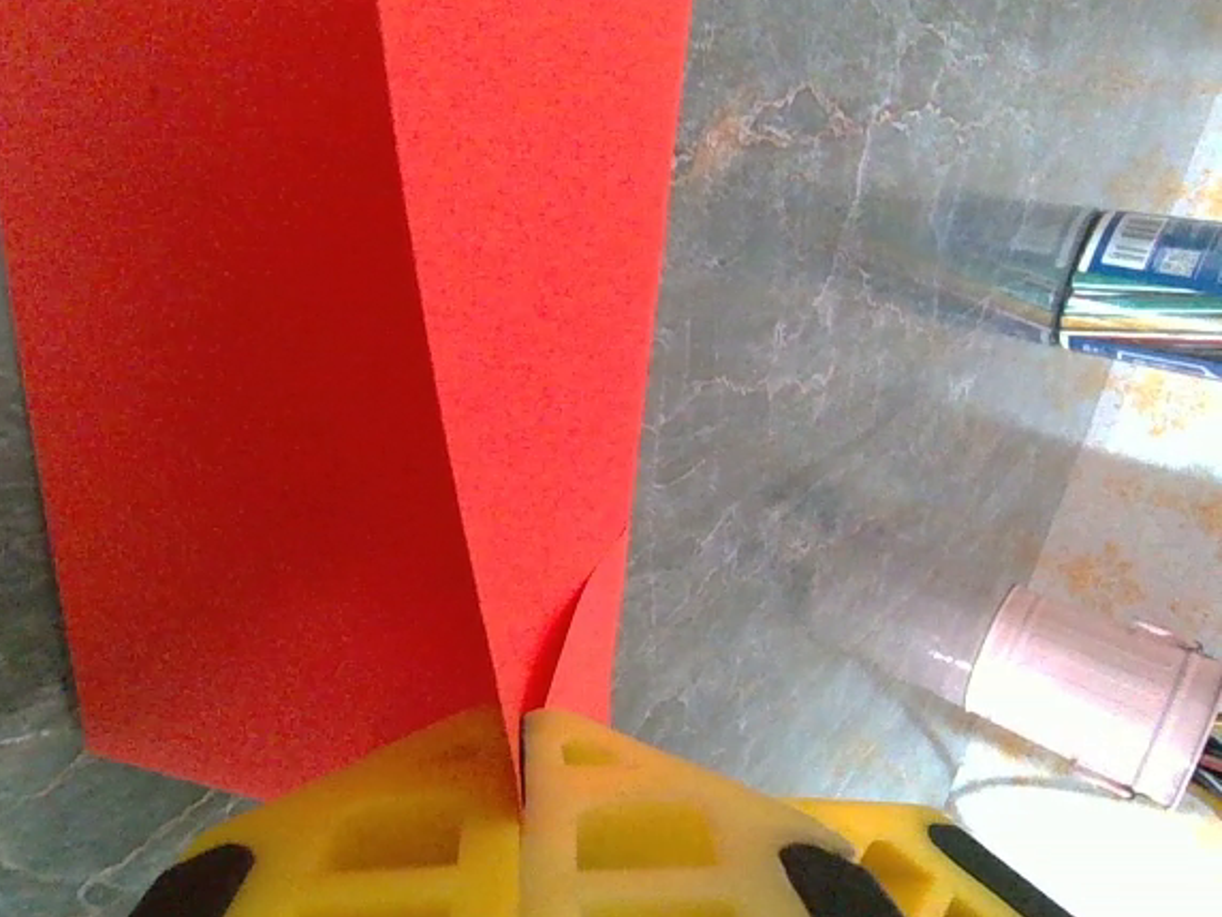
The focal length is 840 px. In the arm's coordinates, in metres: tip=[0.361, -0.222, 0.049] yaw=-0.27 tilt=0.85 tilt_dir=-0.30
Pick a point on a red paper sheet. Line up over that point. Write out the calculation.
Red paper sheet: pixel (283, 353)
Going straight down, the gripper lands at: (437, 683)
Error right in the image ≈ -0.008 m
Error up in the image ≈ 0.044 m
Image right, in the arm's axes = (cos(yaw), sin(yaw)) = (cos(-0.27), sin(-0.27)) = (0.964, -0.267)
Image up, in the arm's axes = (-sin(yaw), cos(yaw)) = (0.267, 0.964)
Move = error right × image right + error up × image up = -0.008 × (0.964, -0.267) + 0.044 × (0.267, 0.964) = (0.004, 0.045) m
Goal = tip + move = (0.361, -0.222) + (0.004, 0.045) = (0.365, -0.177) m
Distance to move = √(0.004² + 0.045²) = 0.045 m
Lined up already (within 0.02 m)? 0.045 ≥ 0.02, so no
